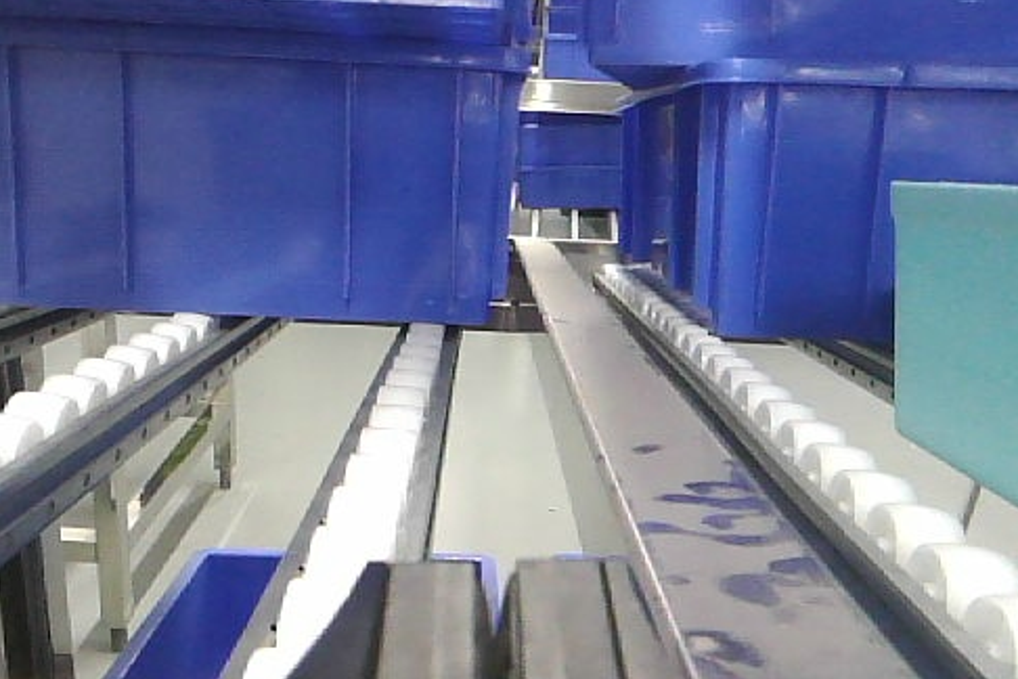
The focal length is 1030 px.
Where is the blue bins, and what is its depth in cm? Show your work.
Pixel: (250, 151)
Endpoints: (225, 314), (237, 31)
Span in pixels = √((237 - 225)² + (314 - 31)²) = 283 px
True span ≈ 17.5 cm
Depth = focal length · true span / span in pixels = 1030 · 17.5 / 283 = 63.7 cm
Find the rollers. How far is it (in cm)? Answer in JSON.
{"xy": [750, 403], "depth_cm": 45.3}
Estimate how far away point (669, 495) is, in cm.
34.2
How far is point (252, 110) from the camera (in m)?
0.61
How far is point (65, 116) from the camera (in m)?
0.61
